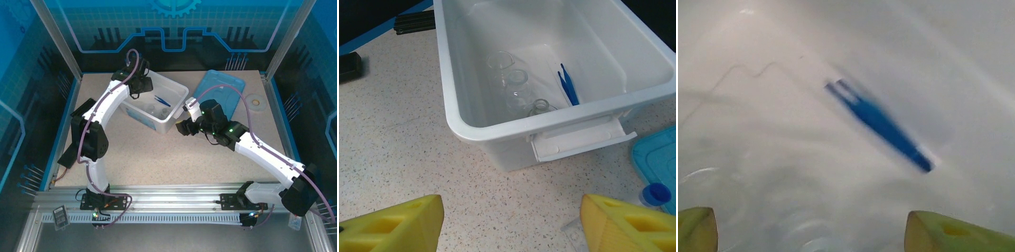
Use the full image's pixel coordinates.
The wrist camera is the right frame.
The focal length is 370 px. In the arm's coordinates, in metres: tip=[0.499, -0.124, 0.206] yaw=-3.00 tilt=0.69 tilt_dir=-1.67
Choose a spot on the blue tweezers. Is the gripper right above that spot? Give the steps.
Blue tweezers: pixel (879, 126)
Where the gripper would land: (762, 189)
Gap right in the image ~ 0.091 m
Gap up in the image ~ 0.048 m
Image right, in the arm's axes = (cos(yaw), sin(yaw)) = (cos(-3.00), sin(-3.00)) = (-0.990, -0.141)
Image up, in the arm's axes = (-sin(yaw), cos(yaw)) = (0.141, -0.990)
Move = gap right * image right + gap up * image up = 0.091 * (-0.990, -0.141) + 0.048 * (0.141, -0.990) = (-0.083, -0.060) m
Goal = tip + move = (0.499, -0.124) + (-0.083, -0.060) = (0.416, -0.184) m
Length of the move = sqrt((-0.083)**2 + (-0.060)**2) = 0.102 m
Lined up (within 0.02 m)? 0.102 >= 0.02, so no
